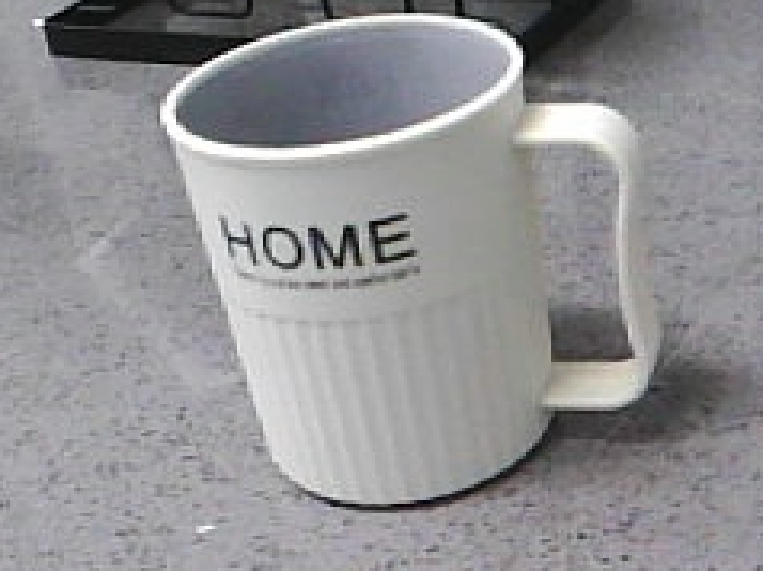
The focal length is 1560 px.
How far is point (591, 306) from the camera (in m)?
0.444
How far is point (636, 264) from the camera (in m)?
0.372
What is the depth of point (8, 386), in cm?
45.3
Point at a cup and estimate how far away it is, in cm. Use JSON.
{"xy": [354, 171], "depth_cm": 32.2}
